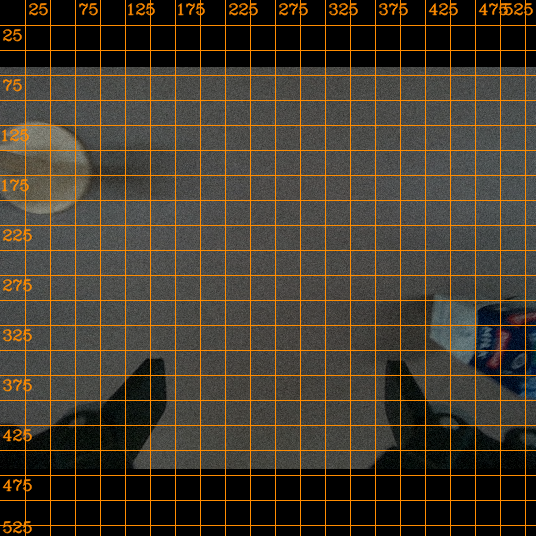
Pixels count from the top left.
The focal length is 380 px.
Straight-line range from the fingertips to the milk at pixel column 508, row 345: 36 centimetres.
